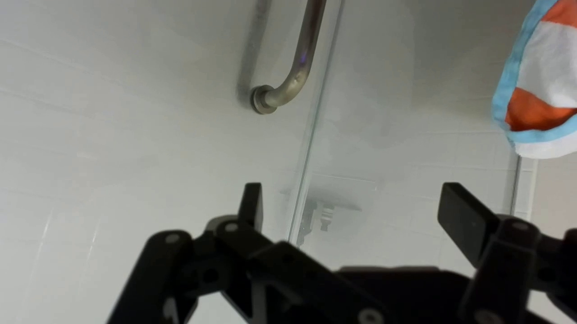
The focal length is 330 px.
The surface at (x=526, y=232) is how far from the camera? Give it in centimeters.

11.2 cm.

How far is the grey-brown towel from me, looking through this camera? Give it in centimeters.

I can't tell, because I don't see any grey-brown towel.

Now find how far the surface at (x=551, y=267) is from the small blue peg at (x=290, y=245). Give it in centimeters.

No small blue peg in view, so I can't say.

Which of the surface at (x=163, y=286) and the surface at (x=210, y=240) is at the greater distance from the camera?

The surface at (x=210, y=240).

